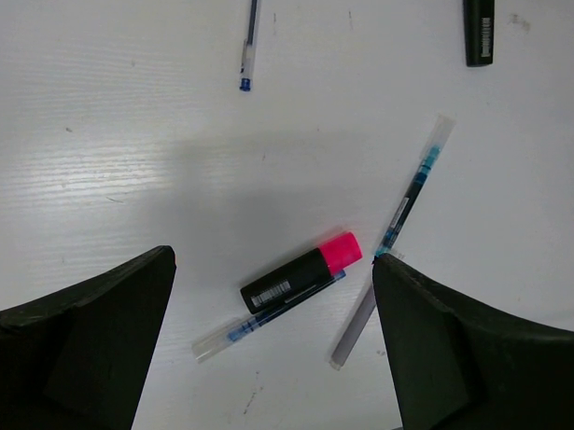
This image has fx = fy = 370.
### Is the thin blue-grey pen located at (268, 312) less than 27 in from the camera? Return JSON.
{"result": true}

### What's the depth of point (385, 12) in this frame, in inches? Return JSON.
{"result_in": 12.1}

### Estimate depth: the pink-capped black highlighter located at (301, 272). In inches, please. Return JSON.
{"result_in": 11.7}

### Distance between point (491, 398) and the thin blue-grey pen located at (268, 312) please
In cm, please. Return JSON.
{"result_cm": 24.8}

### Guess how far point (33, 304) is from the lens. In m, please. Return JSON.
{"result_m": 0.087}

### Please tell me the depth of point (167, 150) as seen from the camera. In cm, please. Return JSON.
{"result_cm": 27.3}

